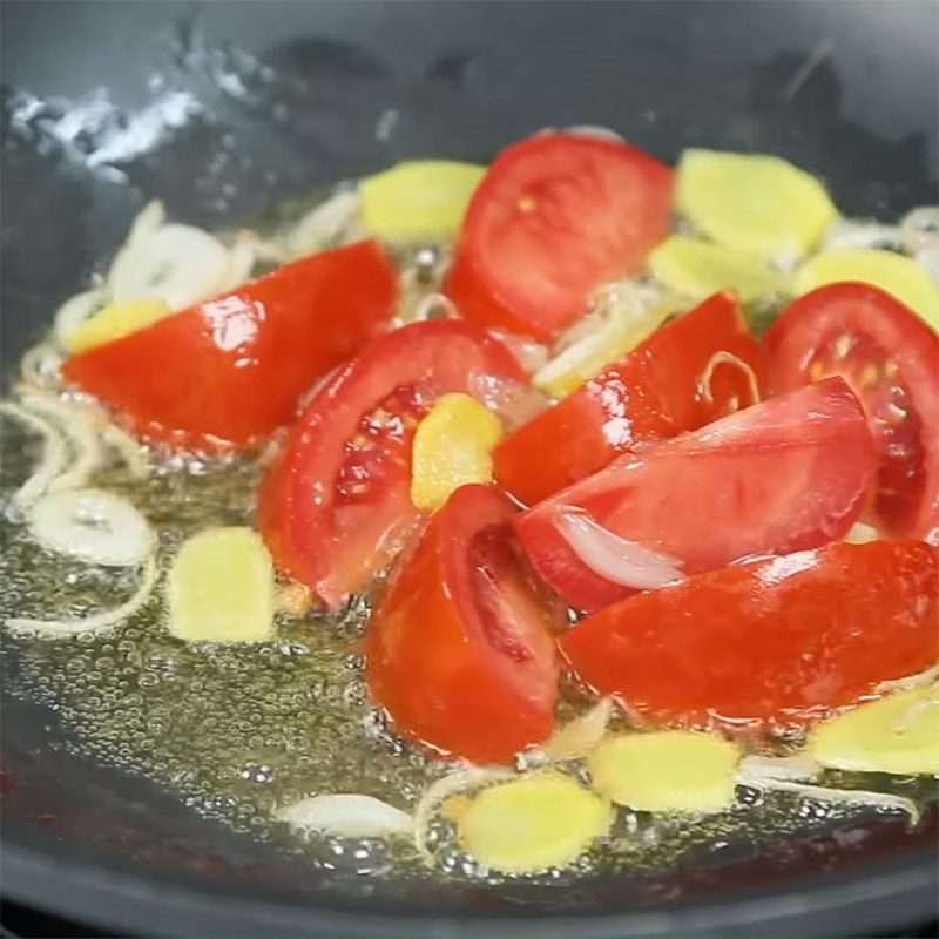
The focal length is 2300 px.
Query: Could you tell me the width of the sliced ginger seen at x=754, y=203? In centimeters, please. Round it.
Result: 2 cm
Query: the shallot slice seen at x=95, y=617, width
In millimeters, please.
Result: 3 mm
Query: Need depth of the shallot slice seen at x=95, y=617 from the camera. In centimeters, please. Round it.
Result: 40 cm
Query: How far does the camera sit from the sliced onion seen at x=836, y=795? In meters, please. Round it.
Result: 0.36 m
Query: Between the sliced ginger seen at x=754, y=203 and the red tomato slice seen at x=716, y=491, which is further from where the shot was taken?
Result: the sliced ginger
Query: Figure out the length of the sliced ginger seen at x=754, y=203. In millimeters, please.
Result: 32 mm
